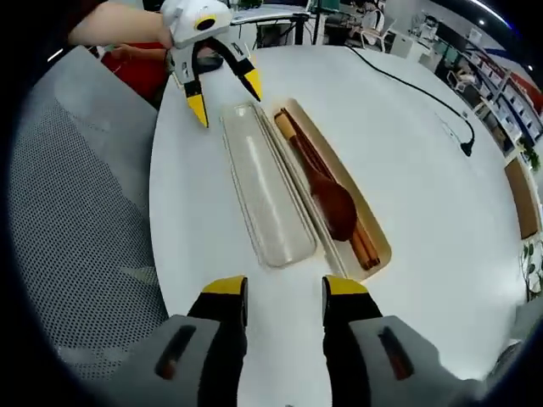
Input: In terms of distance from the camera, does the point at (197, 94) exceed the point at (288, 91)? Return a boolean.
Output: False
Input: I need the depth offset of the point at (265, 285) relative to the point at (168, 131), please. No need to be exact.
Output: About -9 centimeters
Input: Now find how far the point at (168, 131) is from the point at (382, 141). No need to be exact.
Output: About 34 centimeters
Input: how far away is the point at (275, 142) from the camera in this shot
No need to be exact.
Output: About 22 centimeters
